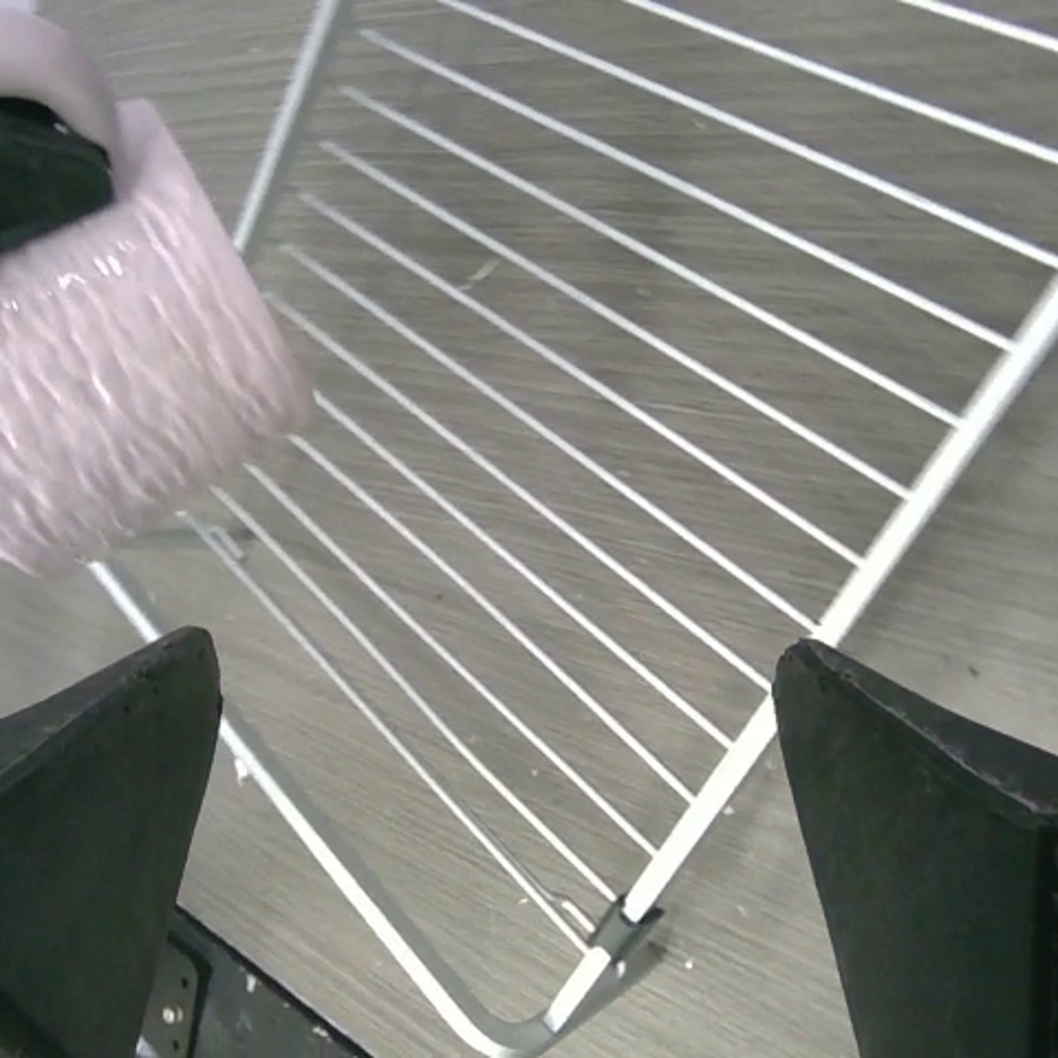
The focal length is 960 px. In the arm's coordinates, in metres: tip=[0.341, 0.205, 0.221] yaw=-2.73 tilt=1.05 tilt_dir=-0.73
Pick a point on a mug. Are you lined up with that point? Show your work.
Mug: at (80, 386)
Spot straight below the gripper: (868, 613)
Offset right in the image ≈ -0.111 m
Offset up in the image ≈ 0.054 m
Image right, in the arm's axes = (cos(yaw), sin(yaw)) = (cos(-2.73), sin(-2.73)) = (-0.916, -0.400)
Image up, in the arm's axes = (-sin(yaw), cos(yaw)) = (0.400, -0.916)
Move = offset right * image right + offset up * image up = -0.111 * (-0.916, -0.400) + 0.054 * (0.400, -0.916) = (0.123, -0.005) m
New position = tip + move = (0.341, 0.205) + (0.123, -0.005) = (0.464, 0.200) m
Length of the move = sqrt(0.123^2 + (-0.005)^2) = 0.123 m
Lined up (within 0.02 m)? 0.123 >= 0.02, so no
